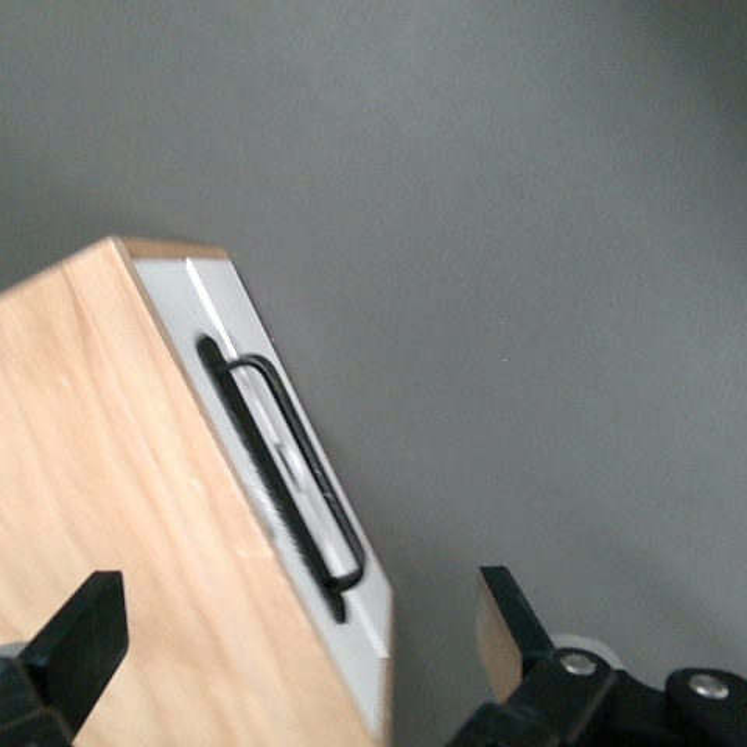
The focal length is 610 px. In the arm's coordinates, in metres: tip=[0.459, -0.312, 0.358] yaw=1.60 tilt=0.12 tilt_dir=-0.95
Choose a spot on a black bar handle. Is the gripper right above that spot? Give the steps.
Black bar handle: at (333, 584)
Spot straight below the gripper: (371, 386)
Gap right in the image: about -0.018 m
Gap up in the image: about -0.104 m
Image right, in the arm's axes = (cos(yaw), sin(yaw)) = (cos(1.60), sin(1.60)) = (-0.029, 1.000)
Image up, in the arm's axes = (-sin(yaw), cos(yaw)) = (-1.000, -0.029)
Move = gap right * image right + gap up * image up = -0.018 * (-0.029, 1.000) + (-0.104) * (-1.000, -0.029) = (0.105, -0.015) m
Goal = tip + move = (0.459, -0.312) + (0.105, -0.015) = (0.564, -0.327) m
Distance to move = sqrt(0.105^2 + (-0.015)^2) = 0.106 m
Lined up (within 0.02 m)? 0.106 >= 0.02, so no
